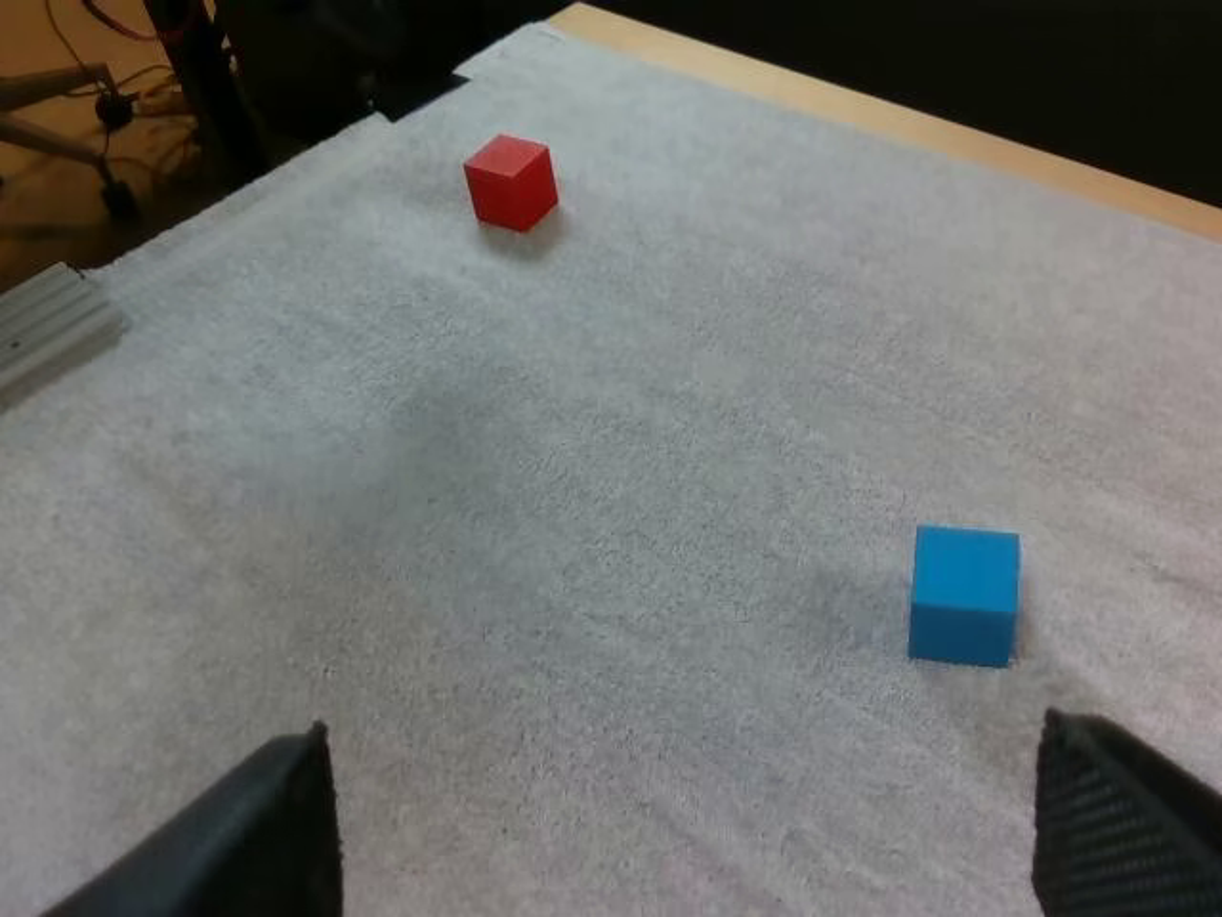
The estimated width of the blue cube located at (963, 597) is 4 cm.
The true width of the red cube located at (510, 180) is 5 cm.
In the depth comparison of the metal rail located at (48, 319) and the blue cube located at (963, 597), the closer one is the blue cube.
